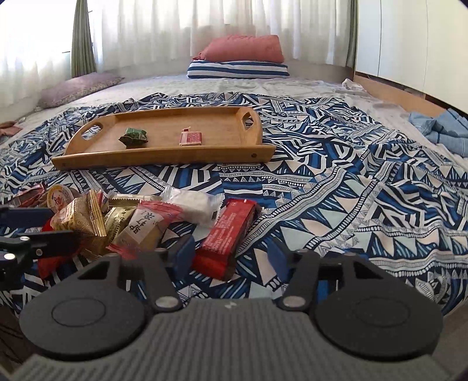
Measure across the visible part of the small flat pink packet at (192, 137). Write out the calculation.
Physical size ≈ 3.6 cm
Opposite edges: (180, 137), (201, 137)
Apparent size = 201 - 180 = 21 px
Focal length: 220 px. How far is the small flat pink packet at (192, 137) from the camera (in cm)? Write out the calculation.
Distance from the camera = focal length × physical size / apparent size = 220 × 3.6 / 21 = 37.7 cm
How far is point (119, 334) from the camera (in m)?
0.039
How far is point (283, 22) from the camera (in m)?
1.310
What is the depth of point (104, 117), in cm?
44.7
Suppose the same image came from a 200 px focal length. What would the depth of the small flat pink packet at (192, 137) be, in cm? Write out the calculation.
Distance from the camera = focal length × physical size / apparent size = 200 × 3.6 / 21 = 34.3 cm
